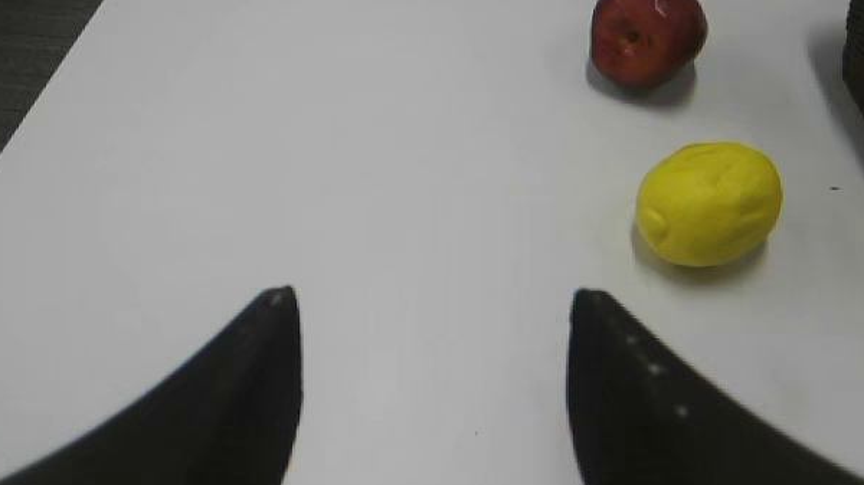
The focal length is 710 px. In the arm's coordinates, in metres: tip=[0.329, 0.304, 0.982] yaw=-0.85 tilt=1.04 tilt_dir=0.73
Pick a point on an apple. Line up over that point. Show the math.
Apple: pixel (648, 33)
Where the gripper would land: below the picture
Offset right in the picture: about 0.127 m
Offset up in the picture: about 0.264 m
Picture right, in the arm's axes = (cos(yaw), sin(yaw)) = (cos(-0.85), sin(-0.85)) = (0.660, -0.751)
Picture up, in the arm's axes = (-sin(yaw), cos(yaw)) = (0.751, 0.660)
Move = offset right * picture right + offset up * picture up = 0.127 * (0.660, -0.751) + 0.264 * (0.751, 0.660) = (0.282, 0.079) m
Goal = tip + move = (0.329, 0.304) + (0.282, 0.079) = (0.611, 0.383) m
Distance to move = sqrt(0.282^2 + 0.079^2) = 0.293 m
Lined up before the move (within 0.02 m)? 0.293 >= 0.02, so no
